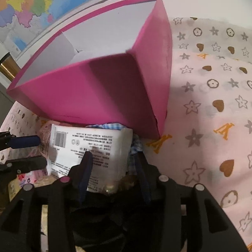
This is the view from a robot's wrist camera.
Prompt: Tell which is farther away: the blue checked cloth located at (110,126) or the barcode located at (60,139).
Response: the barcode

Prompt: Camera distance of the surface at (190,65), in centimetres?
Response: 17.4 centimetres

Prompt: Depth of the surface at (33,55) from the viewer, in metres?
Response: 0.214 metres

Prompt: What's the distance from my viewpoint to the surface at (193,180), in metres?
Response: 0.101 metres

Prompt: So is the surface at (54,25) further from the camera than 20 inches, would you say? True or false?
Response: false

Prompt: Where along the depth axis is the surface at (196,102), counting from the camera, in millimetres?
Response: 140 millimetres

